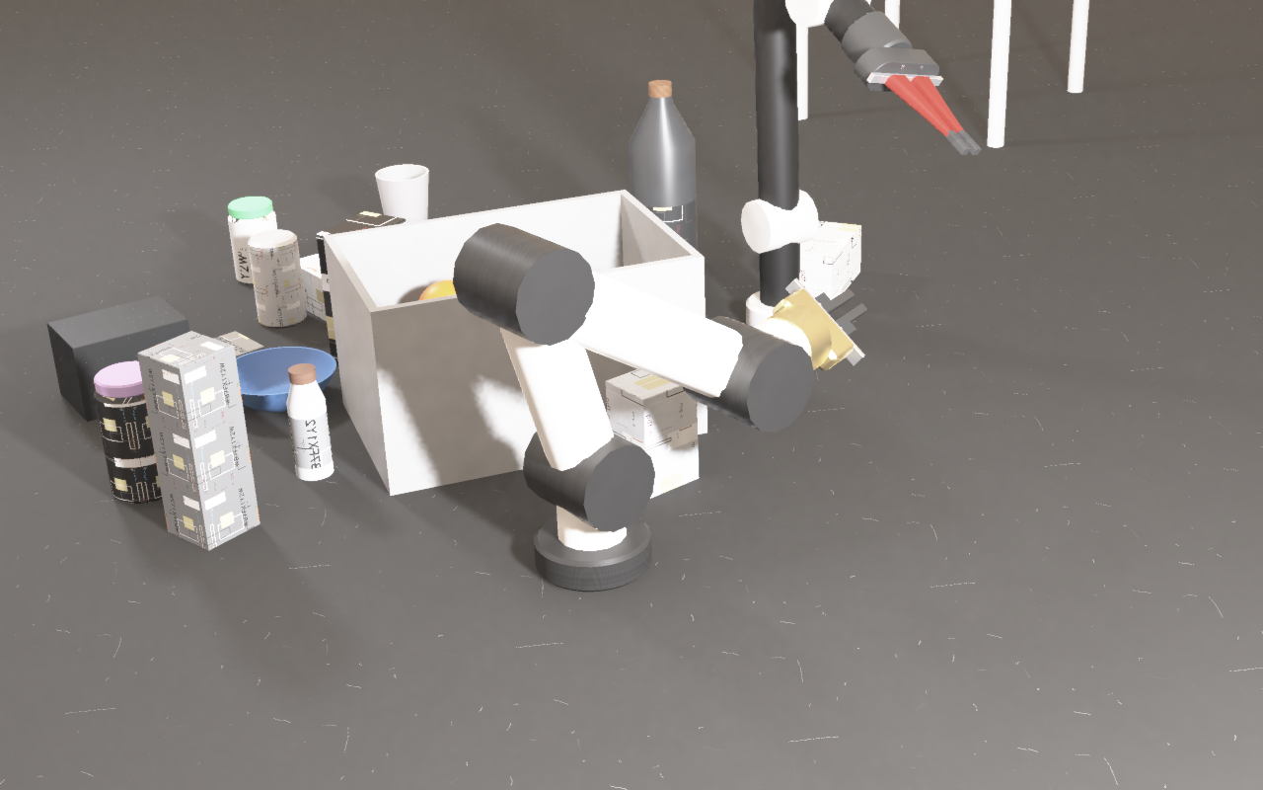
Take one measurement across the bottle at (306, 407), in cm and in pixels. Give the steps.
Real size ~ 13.6 cm
Edge pixels: (300, 363), (316, 479)
Size in pixels = sqrt((316 - 300)**2 + (479 - 363)**2) = 117 px
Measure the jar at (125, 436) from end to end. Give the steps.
Real size ~ 15.5 cm
Edge pixels: (113, 364), (137, 503)
Size in pixels = sqrt((137 - 113)**2 + (503 - 364)**2) = 141 px
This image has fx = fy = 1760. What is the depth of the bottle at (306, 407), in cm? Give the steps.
Distance from the camera = focal length * real size / size in pixels = 1760 * 13.6 / 117 = 204.6 cm
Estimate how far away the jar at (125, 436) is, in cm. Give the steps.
Distance from the camera = focal length * real size / size in pixels = 1760 * 15.5 / 141 = 193.5 cm
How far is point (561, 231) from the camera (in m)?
2.173
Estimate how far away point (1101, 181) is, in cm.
282.7
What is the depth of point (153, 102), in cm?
348.1
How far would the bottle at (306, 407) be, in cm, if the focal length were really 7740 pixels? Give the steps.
Distance from the camera = focal length * real size / size in pixels = 7740 * 13.6 / 117 = 899.7 cm
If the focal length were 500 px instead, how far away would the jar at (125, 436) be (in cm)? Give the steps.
Distance from the camera = focal length * real size / size in pixels = 500 * 15.5 / 141 = 55.0 cm
